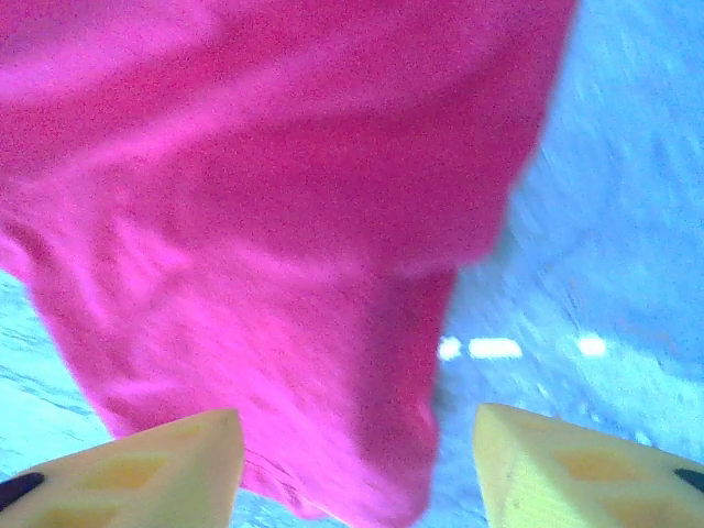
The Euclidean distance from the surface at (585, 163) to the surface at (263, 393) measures 12.6 cm.
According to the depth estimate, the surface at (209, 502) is 7.5 cm from the camera.
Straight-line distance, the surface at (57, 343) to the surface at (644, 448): 19.9 cm.
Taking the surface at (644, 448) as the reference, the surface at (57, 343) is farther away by 10.5 cm.
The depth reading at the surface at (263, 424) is 15.5 cm.
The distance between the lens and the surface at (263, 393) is 14.9 cm.
